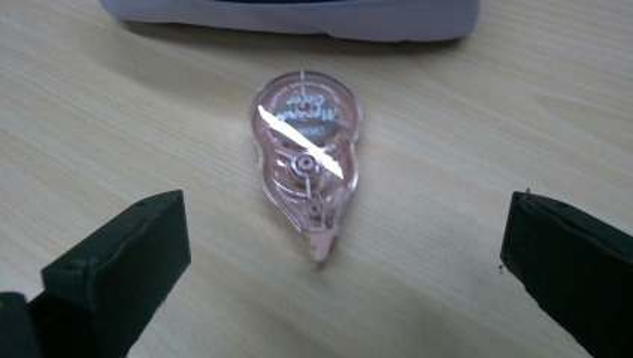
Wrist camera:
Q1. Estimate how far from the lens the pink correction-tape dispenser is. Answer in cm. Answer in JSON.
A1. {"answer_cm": 16.4}

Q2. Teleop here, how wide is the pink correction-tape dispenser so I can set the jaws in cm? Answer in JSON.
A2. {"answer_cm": 4.5}

